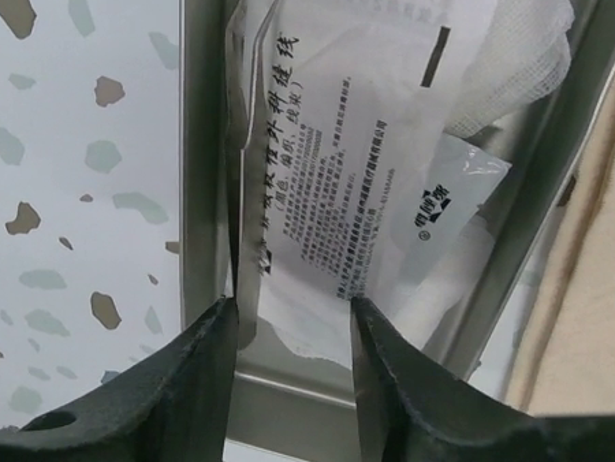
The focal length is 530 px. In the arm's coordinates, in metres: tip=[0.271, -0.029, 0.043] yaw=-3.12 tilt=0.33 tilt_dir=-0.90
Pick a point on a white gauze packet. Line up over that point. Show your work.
White gauze packet: pixel (387, 12)
Going straight down, the gripper lands at: (302, 283)
Offset right in the image ≈ 0.019 m
Offset up in the image ≈ 0.077 m
Image right, in the arm's axes = (cos(yaw), sin(yaw)) = (cos(-3.12), sin(-3.12)) = (-1.000, -0.022)
Image up, in the arm's axes = (-sin(yaw), cos(yaw)) = (0.022, -1.000)
Move = offset right × image right + offset up × image up = 0.019 × (-1.000, -0.022) + 0.077 × (0.022, -1.000) = (-0.017, -0.077) m
New position = tip + move = (0.271, -0.029) + (-0.017, -0.077) = (0.254, -0.106) m
Length of the move = √((-0.017)² + (-0.077)²) = 0.079 m
Already lined up (within 0.02 m)? 0.079 ≥ 0.02, so no
